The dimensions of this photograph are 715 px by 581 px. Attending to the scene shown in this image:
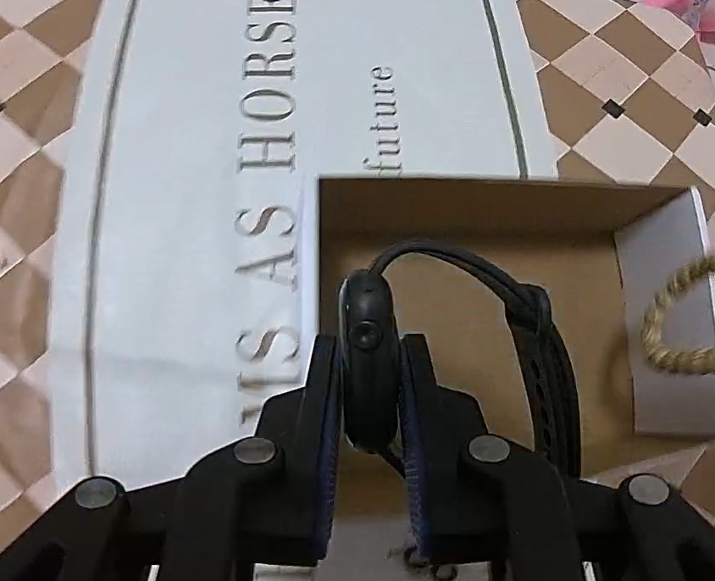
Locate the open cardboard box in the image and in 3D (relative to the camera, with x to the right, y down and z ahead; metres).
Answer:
(473, 214), at (0.052, -0.033, 0.228)

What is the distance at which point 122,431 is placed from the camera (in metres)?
0.222

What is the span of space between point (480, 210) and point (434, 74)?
10.0cm

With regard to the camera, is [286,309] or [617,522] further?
[286,309]

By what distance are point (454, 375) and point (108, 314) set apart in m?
0.168

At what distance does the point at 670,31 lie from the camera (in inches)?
12.32

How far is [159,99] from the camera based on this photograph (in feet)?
0.830

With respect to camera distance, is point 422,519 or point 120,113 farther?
point 120,113

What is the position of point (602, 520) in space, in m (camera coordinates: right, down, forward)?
(0.038, 0.038, 0.070)

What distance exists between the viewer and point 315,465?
86 millimetres

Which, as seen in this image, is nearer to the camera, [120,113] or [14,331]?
[14,331]

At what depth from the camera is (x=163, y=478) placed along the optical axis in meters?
0.220

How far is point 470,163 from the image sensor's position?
0.268 metres

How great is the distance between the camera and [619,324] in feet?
0.845

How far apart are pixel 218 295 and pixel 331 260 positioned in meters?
0.056

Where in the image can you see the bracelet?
(693, 317)

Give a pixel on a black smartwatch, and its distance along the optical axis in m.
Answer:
(371, 317), 0.103 m

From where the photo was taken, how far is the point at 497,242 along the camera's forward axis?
0.845ft

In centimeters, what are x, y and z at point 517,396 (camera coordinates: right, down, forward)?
(7.8, 5.4, 24.6)

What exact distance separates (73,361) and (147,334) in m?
0.042
